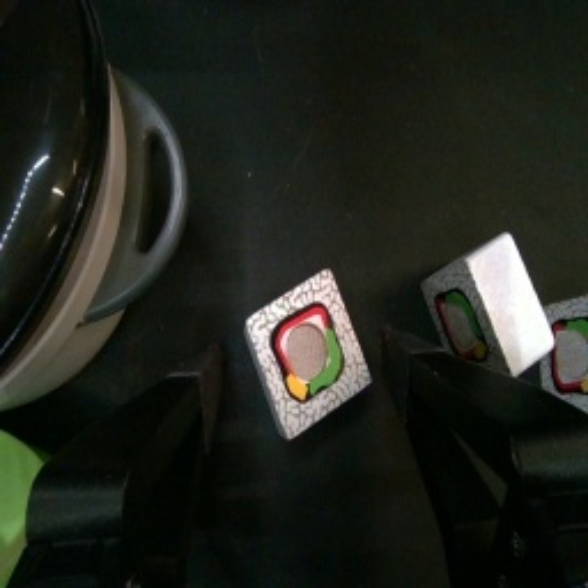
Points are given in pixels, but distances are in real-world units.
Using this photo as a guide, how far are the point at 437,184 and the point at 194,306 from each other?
0.120 meters

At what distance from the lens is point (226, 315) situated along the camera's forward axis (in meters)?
0.153

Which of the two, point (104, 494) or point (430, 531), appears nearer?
point (104, 494)

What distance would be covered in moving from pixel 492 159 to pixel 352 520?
143 millimetres

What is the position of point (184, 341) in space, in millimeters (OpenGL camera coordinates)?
(-46, -14, -150)

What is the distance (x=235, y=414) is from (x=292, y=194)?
76 millimetres

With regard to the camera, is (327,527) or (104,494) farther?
(327,527)

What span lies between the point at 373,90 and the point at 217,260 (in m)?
0.096

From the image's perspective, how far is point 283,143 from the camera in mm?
164

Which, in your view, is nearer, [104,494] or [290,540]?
[104,494]

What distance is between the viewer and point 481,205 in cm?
17.1

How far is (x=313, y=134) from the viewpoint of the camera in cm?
16.6

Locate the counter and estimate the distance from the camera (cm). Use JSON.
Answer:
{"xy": [345, 141], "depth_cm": 16.8}

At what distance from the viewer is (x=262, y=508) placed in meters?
0.147

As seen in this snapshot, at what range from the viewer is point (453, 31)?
180mm

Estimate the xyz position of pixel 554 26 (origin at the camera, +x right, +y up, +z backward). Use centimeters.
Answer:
(13.6, 10.6, -18.7)

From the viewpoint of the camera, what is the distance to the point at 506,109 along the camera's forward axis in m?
0.179

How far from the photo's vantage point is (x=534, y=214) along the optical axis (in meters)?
0.174
